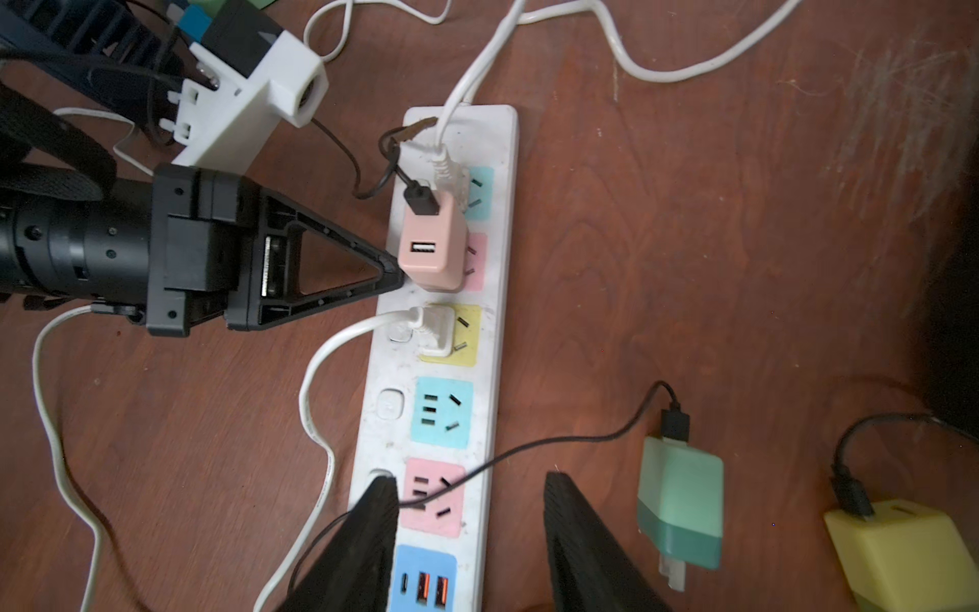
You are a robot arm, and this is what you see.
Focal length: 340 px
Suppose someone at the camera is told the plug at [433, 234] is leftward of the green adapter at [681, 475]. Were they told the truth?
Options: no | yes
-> yes
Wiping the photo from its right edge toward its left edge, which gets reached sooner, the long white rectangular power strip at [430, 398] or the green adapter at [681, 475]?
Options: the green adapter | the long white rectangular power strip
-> the green adapter
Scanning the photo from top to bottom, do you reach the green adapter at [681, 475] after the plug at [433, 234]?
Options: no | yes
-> yes
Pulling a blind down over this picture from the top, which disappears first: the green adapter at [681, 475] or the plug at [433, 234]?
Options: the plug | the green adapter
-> the plug
